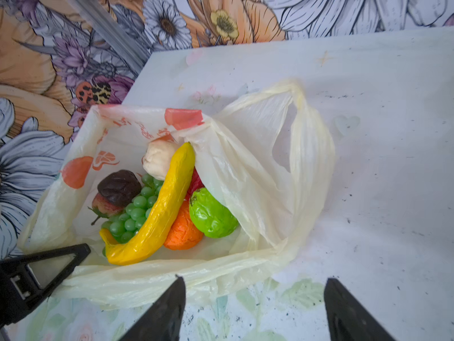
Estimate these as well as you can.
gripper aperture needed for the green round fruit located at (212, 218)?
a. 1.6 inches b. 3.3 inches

a

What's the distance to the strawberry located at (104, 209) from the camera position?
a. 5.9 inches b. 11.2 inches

b

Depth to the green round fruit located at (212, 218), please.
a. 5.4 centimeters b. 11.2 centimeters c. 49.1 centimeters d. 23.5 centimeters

d

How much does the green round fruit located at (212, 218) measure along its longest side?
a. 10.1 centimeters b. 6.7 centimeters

b

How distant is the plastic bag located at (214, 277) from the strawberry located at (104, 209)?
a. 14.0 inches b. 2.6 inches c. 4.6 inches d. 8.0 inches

d

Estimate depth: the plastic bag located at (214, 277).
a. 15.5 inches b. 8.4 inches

b

